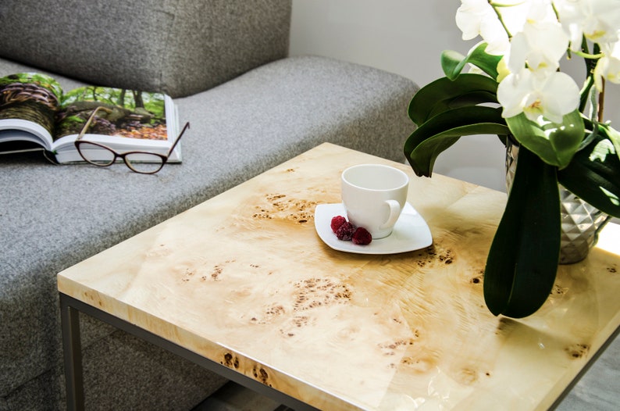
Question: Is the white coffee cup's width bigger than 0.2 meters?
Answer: nope

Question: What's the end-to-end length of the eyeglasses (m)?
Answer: approximately 0.14 meters

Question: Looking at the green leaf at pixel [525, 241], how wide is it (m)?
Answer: approximately 0.07 meters

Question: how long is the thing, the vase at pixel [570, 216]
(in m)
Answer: approximately 0.16 meters

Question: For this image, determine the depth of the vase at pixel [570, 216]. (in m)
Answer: approximately 1.24 meters

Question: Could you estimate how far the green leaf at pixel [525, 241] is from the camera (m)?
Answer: approximately 1.13 meters

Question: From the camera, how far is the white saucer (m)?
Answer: approximately 1.28 meters

